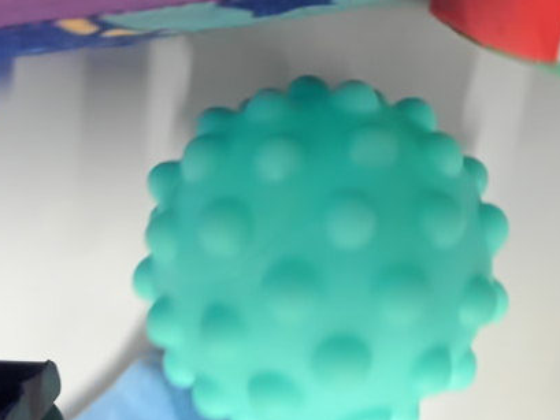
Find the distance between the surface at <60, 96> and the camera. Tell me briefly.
The surface at <60, 96> is at a depth of 16.1 cm.

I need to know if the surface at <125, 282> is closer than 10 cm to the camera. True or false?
False

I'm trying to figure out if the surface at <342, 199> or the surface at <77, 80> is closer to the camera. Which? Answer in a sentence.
Comparing the surface at <342, 199> and the surface at <77, 80>, the smaller distance from the camera belongs to the surface at <342, 199>.

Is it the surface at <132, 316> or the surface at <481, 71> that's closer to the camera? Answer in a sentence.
Between the surface at <132, 316> and the surface at <481, 71>, the one closer to the camera is the surface at <481, 71>.

